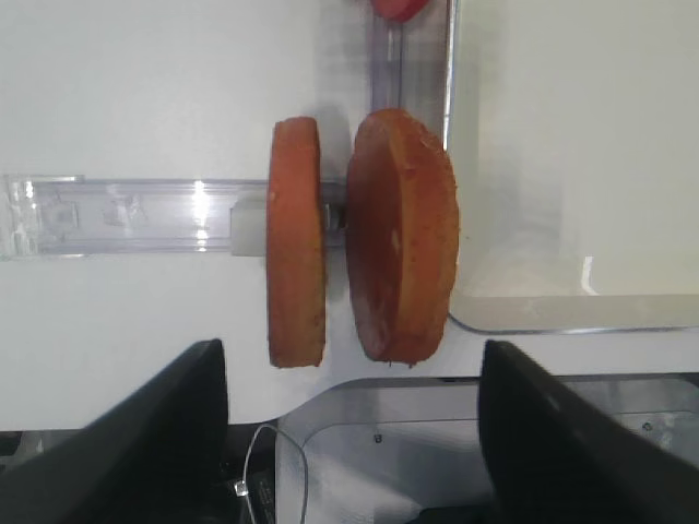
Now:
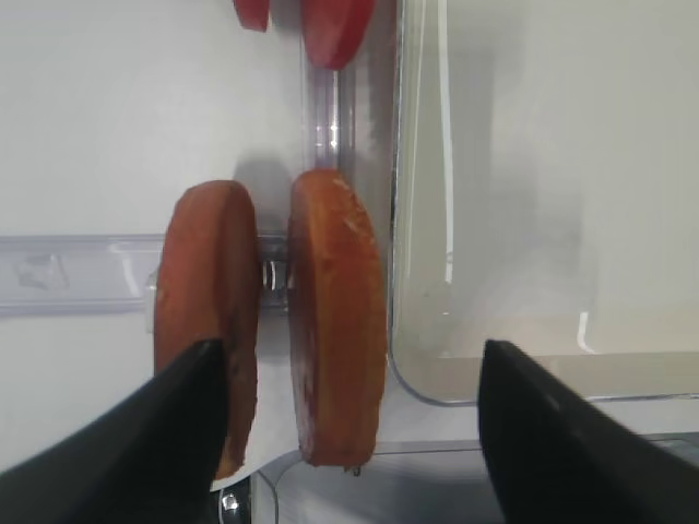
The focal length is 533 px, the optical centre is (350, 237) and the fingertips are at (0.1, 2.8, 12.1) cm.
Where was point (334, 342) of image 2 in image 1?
[417, 237]
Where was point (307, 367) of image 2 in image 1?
[379, 276]
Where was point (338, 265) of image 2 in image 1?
[418, 173]
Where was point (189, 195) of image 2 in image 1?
[283, 124]
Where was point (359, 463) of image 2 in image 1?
[424, 356]
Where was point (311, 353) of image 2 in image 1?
[393, 252]
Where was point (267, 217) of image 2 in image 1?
[325, 165]
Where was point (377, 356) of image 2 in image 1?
[451, 250]
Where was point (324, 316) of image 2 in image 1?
[408, 214]
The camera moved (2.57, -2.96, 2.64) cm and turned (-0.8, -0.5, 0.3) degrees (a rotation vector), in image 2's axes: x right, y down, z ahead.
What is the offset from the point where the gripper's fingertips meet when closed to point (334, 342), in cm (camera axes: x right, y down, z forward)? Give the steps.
Same point in image 1: (417, 237)
Lens distortion: small
Corrected for the turn = (417, 237) rotated by (0.8, 0.5, -0.3) degrees = (422, 229)
Shift in y = 229 - 342 = -113 px
Pixels from centre = 229 - 237 = -8 px
Depth = (focal length × move down - pixels from centre × move ahead) / shift = (533 × (-2.96) - (-8) × 2.64) / (-113) = (-1577.68 - (-21.12)) / (-113) = -1556.56 / (-113) = 13.8 cm
Right of the camera = (x - centre x) × depth / focal length = (334 - 350) × 13.8 / 533 = -0.4 cm
Down from the camera = (y - centre y) × depth / focal length = (342 - 237) × 13.8 / 533 = 2.7 cm
Offset = (right, down, depth) - fingertips = (-0.4, 2.7, 13.8) - (0.1, 2.8, 12.1) = (-0.5, -0.1, 1.7) cm
If I closed now, would that point be between the fingertips? no
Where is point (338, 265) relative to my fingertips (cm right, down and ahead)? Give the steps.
Same point in image 1: (418, 173)
Lens distortion: small
Corrected for the turn = (418, 173) rotated by (0.8, 0.5, -0.3) degrees = (423, 165)
Shift in y = 165 - 265 = -100 px
Pixels from centre = 165 - 237 = -72 px
Depth = (focal length × move down - pixels from centre × move ahead) / shift = (533 × (-2.96) - (-72) × 2.64) / (-100) = (-1577.68 - (-190.08)) / (-100) = -1387.6 / (-100) = 13.9 cm
Right of the camera = (x - centre x) × depth / focal length = (338 - 350) × 13.9 / 533 = -0.3 cm
Down from the camera = (y - centre y) × depth / focal length = (265 - 237) × 13.9 / 533 = 0.7 cm
Offset = (right, down, depth) - fingertips = (-0.3, 0.7, 13.9) - (0.1, 2.8, 12.1) = (-0.4, -2.1, 1.8) cm
If I closed now, would that point be between the fingertips? no
